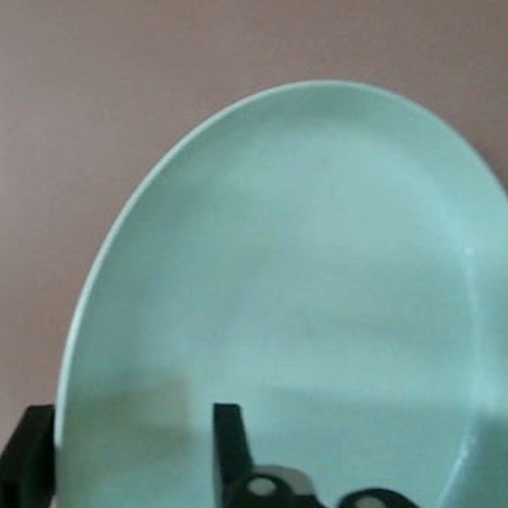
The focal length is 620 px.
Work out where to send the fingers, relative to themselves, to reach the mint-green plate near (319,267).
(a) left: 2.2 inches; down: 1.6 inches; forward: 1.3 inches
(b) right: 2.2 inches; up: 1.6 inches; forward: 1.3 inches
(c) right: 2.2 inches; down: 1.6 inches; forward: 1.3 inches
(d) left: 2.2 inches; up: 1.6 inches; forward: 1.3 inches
(b) right: 2.2 inches; up: 1.6 inches; forward: 1.3 inches
